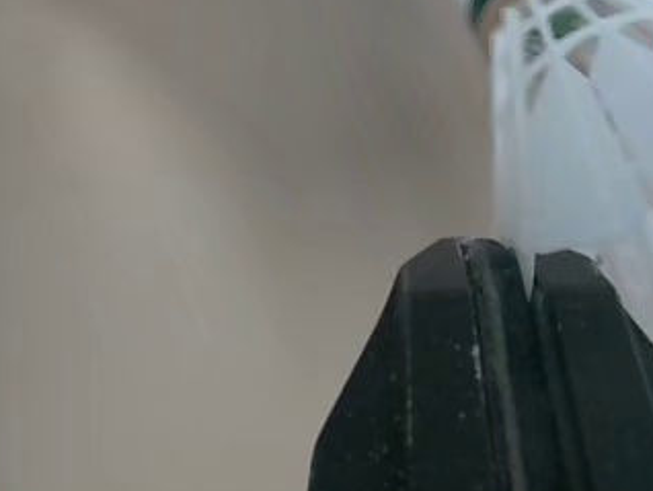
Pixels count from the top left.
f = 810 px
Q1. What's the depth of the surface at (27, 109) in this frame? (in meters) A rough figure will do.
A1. About 0.22 meters.

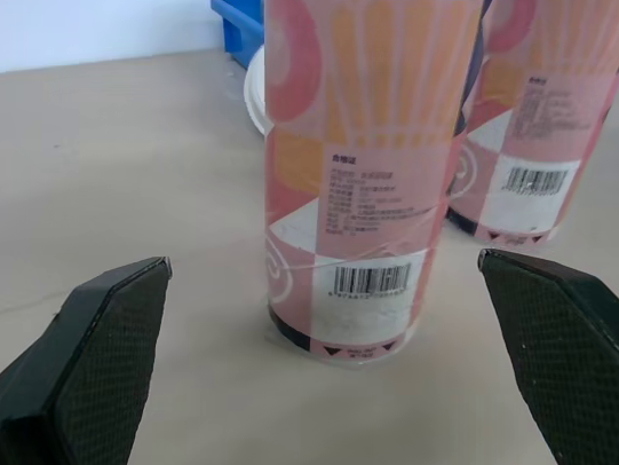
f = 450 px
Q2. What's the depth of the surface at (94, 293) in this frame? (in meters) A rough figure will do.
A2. About 0.07 meters.

